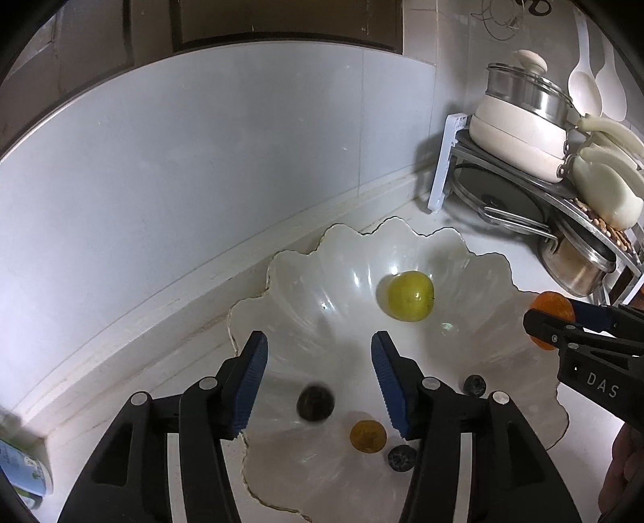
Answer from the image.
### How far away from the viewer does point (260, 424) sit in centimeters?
13.6 centimeters.

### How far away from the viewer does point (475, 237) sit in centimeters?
33.6 centimeters.

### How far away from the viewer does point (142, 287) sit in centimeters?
18.1 centimeters.

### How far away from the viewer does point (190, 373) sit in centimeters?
20.6 centimeters.

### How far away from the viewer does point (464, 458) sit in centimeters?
13.3 centimeters.

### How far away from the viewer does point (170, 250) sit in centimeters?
18.5 centimeters.

